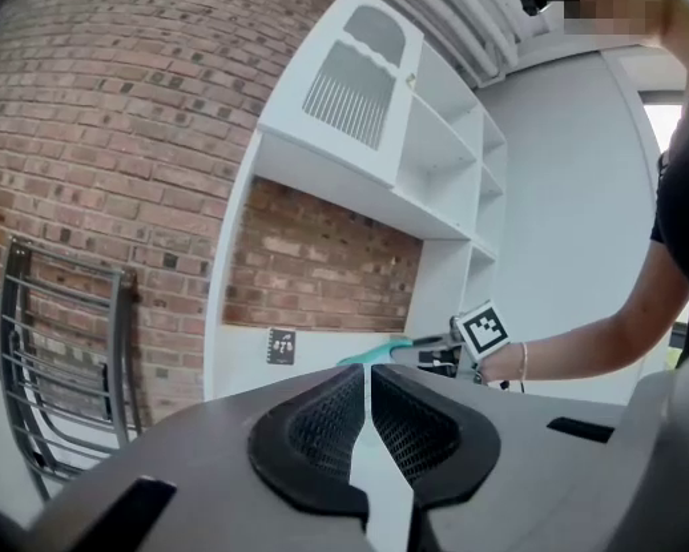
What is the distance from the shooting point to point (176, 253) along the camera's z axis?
1.622 feet

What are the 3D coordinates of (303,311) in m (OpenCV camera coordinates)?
(-0.144, 0.127, 0.708)

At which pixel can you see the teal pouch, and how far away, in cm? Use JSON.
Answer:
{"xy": [371, 355], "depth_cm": 33.8}

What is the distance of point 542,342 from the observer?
0.219 m

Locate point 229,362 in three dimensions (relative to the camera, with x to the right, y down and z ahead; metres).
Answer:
(-0.305, 0.228, 0.480)

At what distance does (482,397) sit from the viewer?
2.34 inches

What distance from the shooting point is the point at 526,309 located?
68.5cm

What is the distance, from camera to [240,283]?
0.593m

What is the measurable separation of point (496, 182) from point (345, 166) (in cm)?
76.9

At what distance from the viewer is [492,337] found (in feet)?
0.776

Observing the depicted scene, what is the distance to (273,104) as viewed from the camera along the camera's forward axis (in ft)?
0.899

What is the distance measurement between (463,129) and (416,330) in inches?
35.47

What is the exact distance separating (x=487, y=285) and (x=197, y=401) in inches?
48.71

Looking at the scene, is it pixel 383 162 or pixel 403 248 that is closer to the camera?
pixel 383 162

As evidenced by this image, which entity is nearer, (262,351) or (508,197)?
(262,351)

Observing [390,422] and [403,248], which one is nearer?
[390,422]

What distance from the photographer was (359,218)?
0.757 m

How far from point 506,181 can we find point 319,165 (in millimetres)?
950
